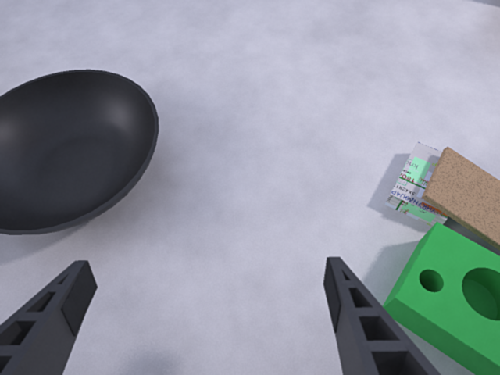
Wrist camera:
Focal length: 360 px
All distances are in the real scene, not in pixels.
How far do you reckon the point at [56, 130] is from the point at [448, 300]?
12.4 inches
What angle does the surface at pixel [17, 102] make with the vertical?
28 deg
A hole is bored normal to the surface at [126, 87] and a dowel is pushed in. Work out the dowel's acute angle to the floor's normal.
65 deg
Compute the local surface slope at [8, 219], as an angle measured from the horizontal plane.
50 deg
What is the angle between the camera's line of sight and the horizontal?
58 deg
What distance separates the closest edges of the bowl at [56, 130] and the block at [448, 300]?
6.8 inches
